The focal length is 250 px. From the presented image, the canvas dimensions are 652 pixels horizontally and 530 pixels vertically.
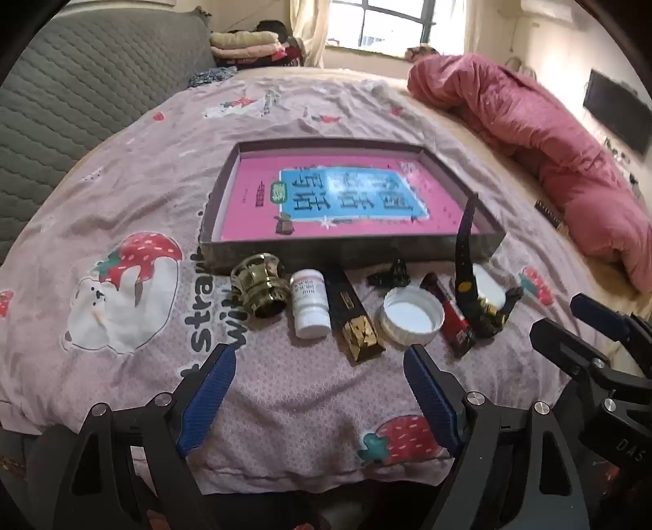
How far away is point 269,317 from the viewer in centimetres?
18.3

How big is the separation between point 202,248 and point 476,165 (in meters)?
0.465

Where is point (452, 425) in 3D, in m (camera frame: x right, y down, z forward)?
(0.044, 0.049, 0.066)

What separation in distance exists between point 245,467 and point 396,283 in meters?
0.185

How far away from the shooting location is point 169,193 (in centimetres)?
26.9

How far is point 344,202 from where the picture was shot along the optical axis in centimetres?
26.2

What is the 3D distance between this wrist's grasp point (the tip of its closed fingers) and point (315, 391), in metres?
0.042

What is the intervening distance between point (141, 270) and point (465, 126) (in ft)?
2.943

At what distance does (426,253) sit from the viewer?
0.723 feet

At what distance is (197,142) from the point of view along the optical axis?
0.381 meters

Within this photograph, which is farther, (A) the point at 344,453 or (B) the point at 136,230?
(B) the point at 136,230

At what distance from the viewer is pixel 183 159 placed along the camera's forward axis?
1.108 ft

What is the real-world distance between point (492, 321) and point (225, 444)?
0.213 m

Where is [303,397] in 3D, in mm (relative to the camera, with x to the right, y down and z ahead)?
(-12, 75, 148)

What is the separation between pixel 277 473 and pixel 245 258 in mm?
166

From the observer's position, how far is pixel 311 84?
2.132 feet

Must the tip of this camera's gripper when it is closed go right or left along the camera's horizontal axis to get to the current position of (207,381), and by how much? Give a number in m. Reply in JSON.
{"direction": "left", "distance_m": 0.043}

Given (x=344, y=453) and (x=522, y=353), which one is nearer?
(x=344, y=453)

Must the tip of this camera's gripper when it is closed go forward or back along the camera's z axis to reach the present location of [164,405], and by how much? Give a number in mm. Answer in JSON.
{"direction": "back", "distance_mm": 66}

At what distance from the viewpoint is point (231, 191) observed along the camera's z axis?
0.914 ft

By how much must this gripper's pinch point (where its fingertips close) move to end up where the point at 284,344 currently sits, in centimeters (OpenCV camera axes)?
(-2.6, 1.1, 4.0)

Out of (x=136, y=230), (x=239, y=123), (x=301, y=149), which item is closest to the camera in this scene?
(x=136, y=230)

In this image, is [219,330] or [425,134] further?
[425,134]

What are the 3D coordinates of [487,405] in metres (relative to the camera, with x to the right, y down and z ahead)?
(0.059, 0.044, 0.067)

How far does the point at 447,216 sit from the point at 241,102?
0.633 m

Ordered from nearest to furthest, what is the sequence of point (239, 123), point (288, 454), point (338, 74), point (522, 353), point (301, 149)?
point (288, 454) → point (522, 353) → point (301, 149) → point (239, 123) → point (338, 74)

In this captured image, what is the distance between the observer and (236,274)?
0.179 metres
